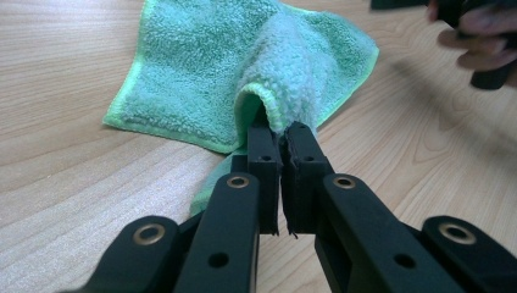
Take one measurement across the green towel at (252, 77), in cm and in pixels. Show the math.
Real span: about 15.3 cm
Edge pixels: (136, 50), (345, 99)
Span in pixels = sqrt((345 - 136)^2 + (99 - 50)^2) = 215 px
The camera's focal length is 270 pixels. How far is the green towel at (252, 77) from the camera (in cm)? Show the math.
Distance = focal length * real span / span in pixels = 270 * 15.3 / 215 = 19.2 cm
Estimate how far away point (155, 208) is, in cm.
12.9
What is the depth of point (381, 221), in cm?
6.1
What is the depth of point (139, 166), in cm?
13.6
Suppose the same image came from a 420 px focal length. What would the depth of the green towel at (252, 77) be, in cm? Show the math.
Distance = focal length * real span / span in pixels = 420 * 15.3 / 215 = 29.9 cm
